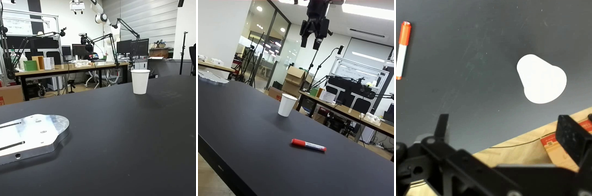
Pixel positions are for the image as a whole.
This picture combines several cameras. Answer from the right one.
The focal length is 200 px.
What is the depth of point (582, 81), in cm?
55.0
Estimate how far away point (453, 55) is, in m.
0.49
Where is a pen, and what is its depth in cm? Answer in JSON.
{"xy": [402, 51], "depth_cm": 45.9}
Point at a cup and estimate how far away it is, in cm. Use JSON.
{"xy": [542, 80], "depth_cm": 40.6}
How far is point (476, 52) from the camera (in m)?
0.49
